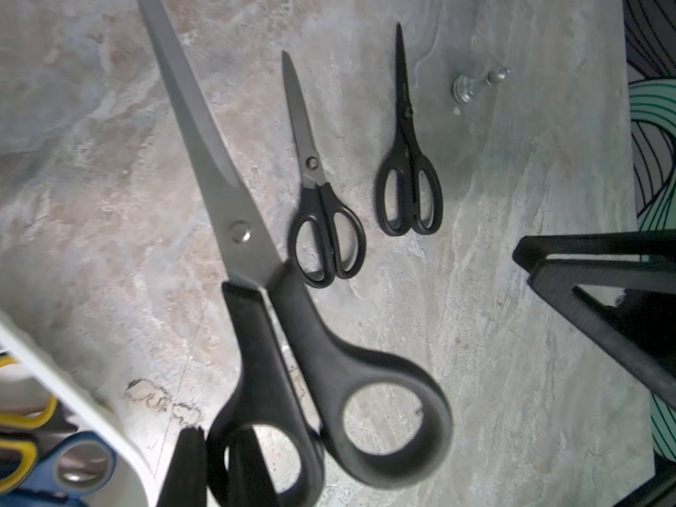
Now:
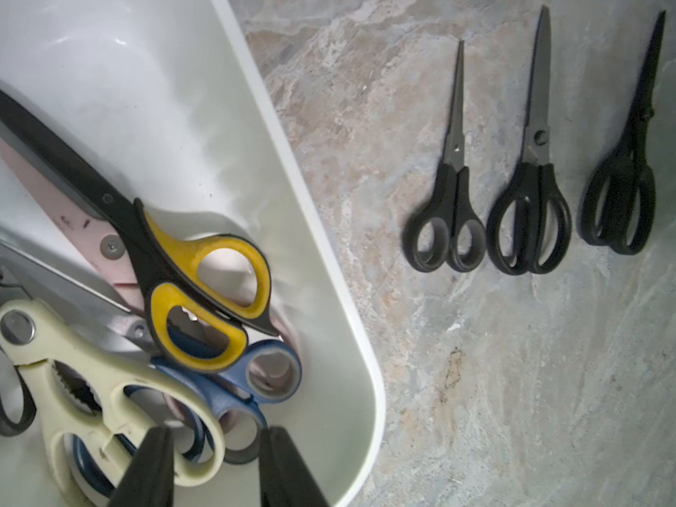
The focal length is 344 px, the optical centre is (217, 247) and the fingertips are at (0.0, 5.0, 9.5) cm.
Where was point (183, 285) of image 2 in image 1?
out of view
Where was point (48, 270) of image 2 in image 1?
out of view
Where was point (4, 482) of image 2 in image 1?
out of view
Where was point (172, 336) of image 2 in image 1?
out of view
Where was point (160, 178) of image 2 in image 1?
out of view
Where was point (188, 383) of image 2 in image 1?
out of view
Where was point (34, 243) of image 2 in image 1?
out of view
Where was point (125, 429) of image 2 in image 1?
out of view
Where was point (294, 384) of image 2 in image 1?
[109, 469]
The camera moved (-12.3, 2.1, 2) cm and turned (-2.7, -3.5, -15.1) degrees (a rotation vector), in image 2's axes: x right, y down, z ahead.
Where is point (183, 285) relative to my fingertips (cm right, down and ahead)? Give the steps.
Match in image 1: out of view, so can't triangulate
Depth ≈ 16.7 cm
Right of the camera ≈ -1.6 cm
Down from the camera ≈ 1.7 cm
From the fingertips = (right, down, depth) - fingertips = (-1.6, 1.7, 16.7) - (0.0, 5.0, 9.5) = (-1.6, -3.3, 7.2) cm
Between the fingers? no
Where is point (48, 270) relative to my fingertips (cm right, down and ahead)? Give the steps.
Match in image 1: out of view, so can't triangulate
Depth ≈ 16.5 cm
Right of the camera = (x - centre x) × depth / focal length = (48 - 217) × 16.5 / 344 = -8.1 cm
Down from the camera = (y - centre y) × depth / focal length = (270 - 247) × 16.5 / 344 = 1.1 cm
From the fingertips = (right, down, depth) - fingertips = (-8.1, 1.1, 16.5) - (0.0, 5.0, 9.5) = (-8.1, -3.9, 7.0) cm
Between the fingers? no
